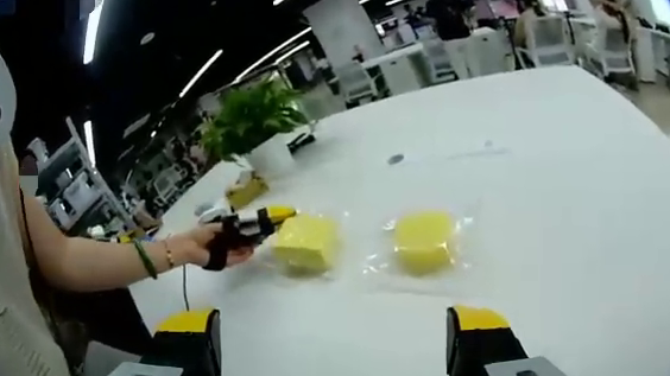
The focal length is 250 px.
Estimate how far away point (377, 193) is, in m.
0.483
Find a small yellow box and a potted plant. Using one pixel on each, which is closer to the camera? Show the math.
Small yellow box: pixel (308, 239), depth ≈ 37.6 cm
Potted plant: pixel (257, 112), depth ≈ 72.1 cm
Compare the depths: 37.6 < 72.1
Closer: small yellow box
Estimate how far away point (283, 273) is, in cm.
41.9
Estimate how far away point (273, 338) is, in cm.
30.9
